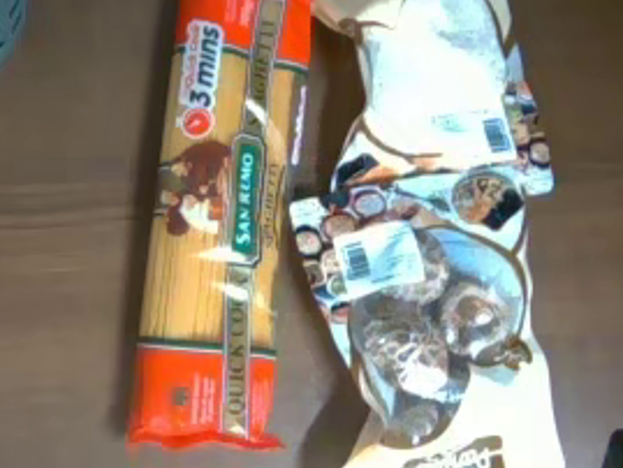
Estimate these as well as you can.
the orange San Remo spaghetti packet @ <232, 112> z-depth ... 45.9 cm
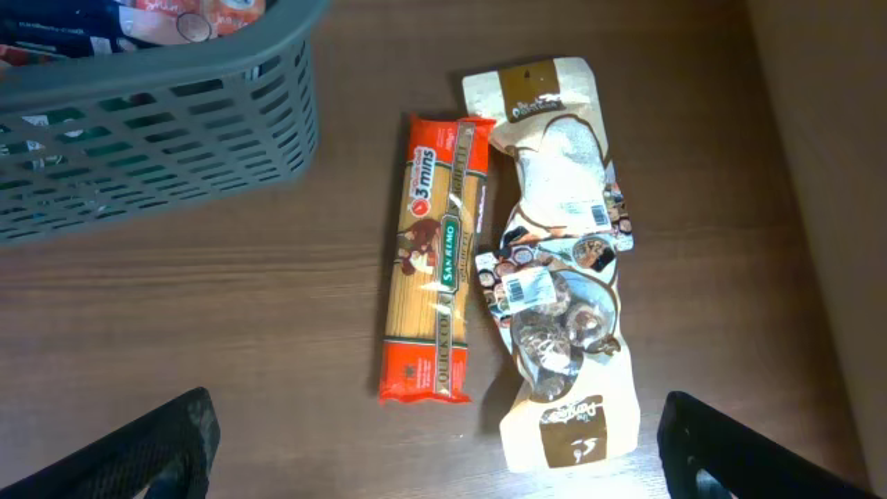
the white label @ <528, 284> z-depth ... 46.5 cm
